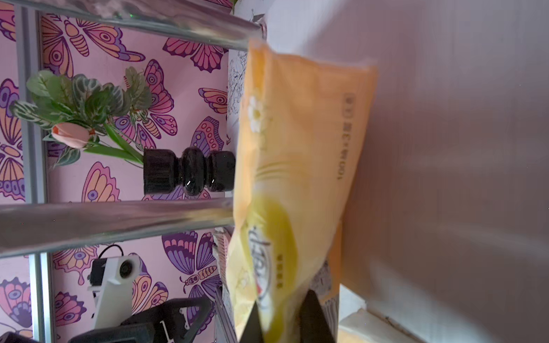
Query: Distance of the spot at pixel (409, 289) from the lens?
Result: 9.5cm
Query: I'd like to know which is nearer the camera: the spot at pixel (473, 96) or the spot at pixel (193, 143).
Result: the spot at pixel (473, 96)
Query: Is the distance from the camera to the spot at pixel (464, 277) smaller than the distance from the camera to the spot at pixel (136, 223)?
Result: yes
